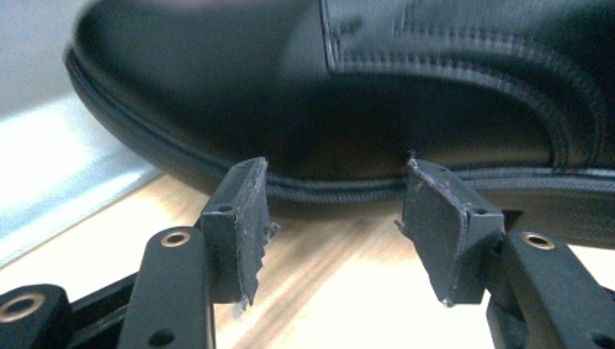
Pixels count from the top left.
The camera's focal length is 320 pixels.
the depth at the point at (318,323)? 14.1 cm
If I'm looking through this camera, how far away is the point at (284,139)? 9.9 cm
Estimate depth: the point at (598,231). 10.4 cm
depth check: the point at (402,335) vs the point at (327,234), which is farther the point at (327,234)
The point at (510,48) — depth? 8.1 cm
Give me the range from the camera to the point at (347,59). 8.6 cm
